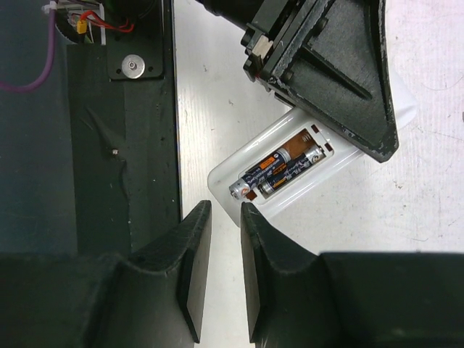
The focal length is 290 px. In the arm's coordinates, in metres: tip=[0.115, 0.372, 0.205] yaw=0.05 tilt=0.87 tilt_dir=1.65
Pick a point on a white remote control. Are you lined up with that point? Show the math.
White remote control: pixel (239, 170)
Spot straight below the gripper: (227, 201)
Error right in the picture ~ 0.007 m
Error up in the picture ~ 0.020 m
Picture right, in the arm's axes = (cos(yaw), sin(yaw)) = (cos(0.05), sin(0.05)) = (0.999, 0.050)
Picture up, in the arm's axes = (-sin(yaw), cos(yaw)) = (-0.050, 0.999)
Move = error right * picture right + error up * picture up = 0.007 * (0.999, 0.050) + 0.020 * (-0.050, 0.999) = (0.006, 0.020) m
Goal = tip + move = (0.115, 0.372) + (0.006, 0.020) = (0.121, 0.392) m
Distance to move = sqrt(0.006**2 + 0.020**2) = 0.021 m
Lined up (within 0.02 m)? 0.021 >= 0.02, so no
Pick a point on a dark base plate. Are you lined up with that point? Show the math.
Dark base plate: pixel (109, 144)
Spot straight below the gripper: (227, 201)
Error right in the picture ~ -0.156 m
Error up in the picture ~ 0.054 m
Picture right, in the arm's axes = (cos(yaw), sin(yaw)) = (cos(0.05), sin(0.05)) = (0.999, 0.050)
Picture up, in the arm's axes = (-sin(yaw), cos(yaw)) = (-0.050, 0.999)
Move = error right * picture right + error up * picture up = -0.156 * (0.999, 0.050) + 0.054 * (-0.050, 0.999) = (-0.159, 0.046) m
Goal = tip + move = (0.115, 0.372) + (-0.159, 0.046) = (-0.044, 0.418) m
Distance to move = sqrt((-0.159)**2 + 0.046**2) = 0.166 m
Lined up (within 0.02 m)? 0.166 >= 0.02, so no
